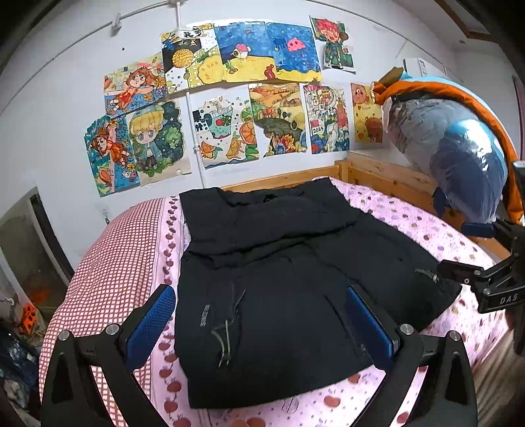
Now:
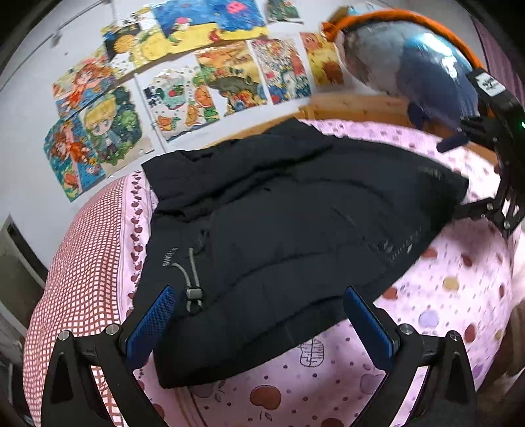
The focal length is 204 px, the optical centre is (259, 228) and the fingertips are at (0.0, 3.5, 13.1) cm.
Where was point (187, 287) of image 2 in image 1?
[222, 352]
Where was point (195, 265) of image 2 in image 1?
[228, 336]
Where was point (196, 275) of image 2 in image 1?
[229, 344]
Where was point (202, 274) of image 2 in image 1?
[232, 345]
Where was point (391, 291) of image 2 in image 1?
[355, 376]
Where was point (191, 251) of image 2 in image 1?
[226, 322]
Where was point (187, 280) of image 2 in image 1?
[222, 347]
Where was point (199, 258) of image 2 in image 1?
[232, 330]
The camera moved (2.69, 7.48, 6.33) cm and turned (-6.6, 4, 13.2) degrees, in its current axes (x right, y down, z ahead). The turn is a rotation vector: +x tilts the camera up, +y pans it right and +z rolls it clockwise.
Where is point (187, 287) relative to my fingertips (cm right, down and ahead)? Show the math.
Match in image 1: (222, 352)
Lens distortion: too large to triangulate
Estimated depth: about 13.6 cm
Right of the camera: about -5.2 cm
Down from the camera: about 4.3 cm
Offset = (right, down, depth) - fingertips = (-5.2, 4.3, 13.6) - (0.0, 3.5, 13.1) = (-5.2, 0.8, 0.5) cm
Between the fingers? no
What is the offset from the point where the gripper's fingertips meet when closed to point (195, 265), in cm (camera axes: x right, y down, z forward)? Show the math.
Match in image 1: (228, 336)
Lens distortion: too large to triangulate
Estimated depth: about 15.0 cm
Right of the camera: about -4.9 cm
Down from the camera: about 2.8 cm
Offset = (right, down, depth) - fingertips = (-4.9, 2.8, 15.0) - (0.0, 3.5, 13.1) = (-4.9, -0.7, 1.9) cm
Between the fingers? no
